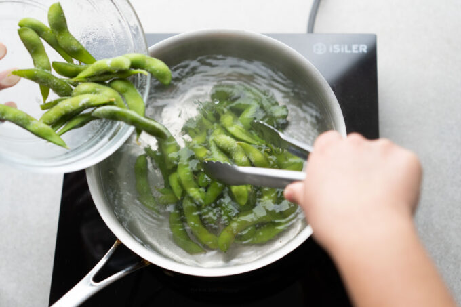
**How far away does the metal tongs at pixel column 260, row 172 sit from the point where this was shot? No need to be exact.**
approx. 525 mm

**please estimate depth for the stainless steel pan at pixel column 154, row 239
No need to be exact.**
approx. 641 mm

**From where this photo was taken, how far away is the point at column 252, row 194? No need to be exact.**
approx. 615 mm

